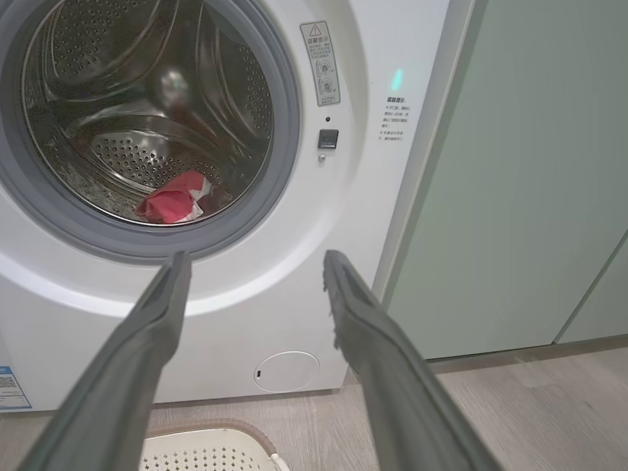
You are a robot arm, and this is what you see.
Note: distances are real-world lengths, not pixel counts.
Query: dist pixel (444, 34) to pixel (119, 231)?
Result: Approx. 0.445 metres
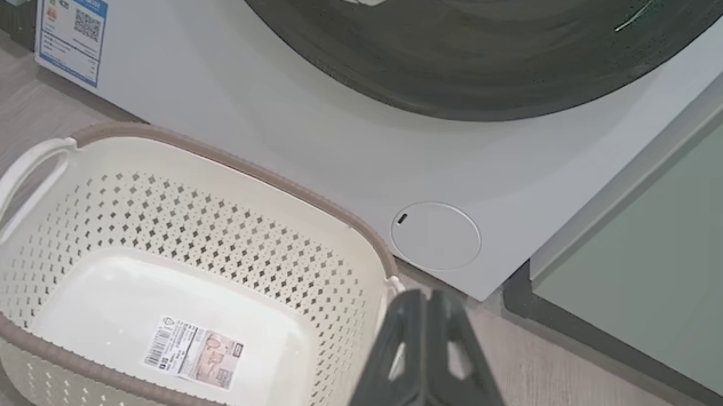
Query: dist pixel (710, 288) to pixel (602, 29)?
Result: Approx. 0.387 metres
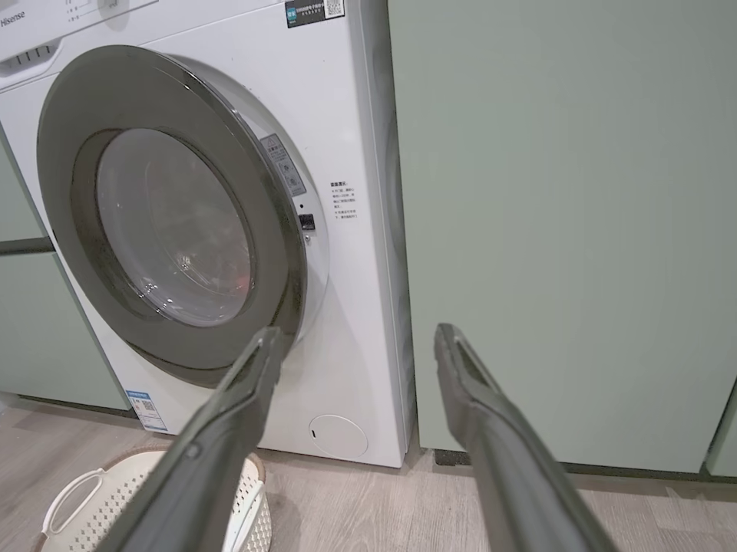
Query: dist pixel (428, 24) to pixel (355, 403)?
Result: Approx. 0.545 metres
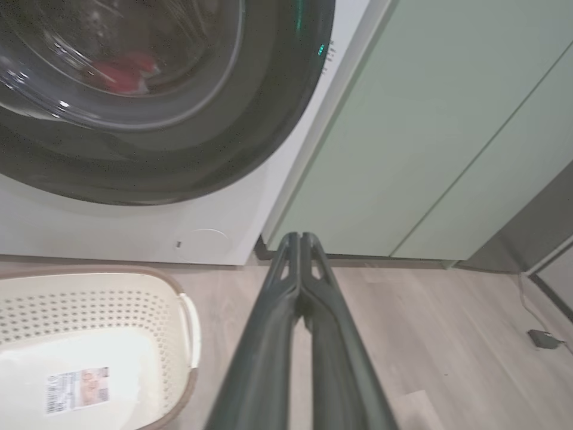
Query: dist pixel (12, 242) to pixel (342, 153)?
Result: Approx. 0.604 metres
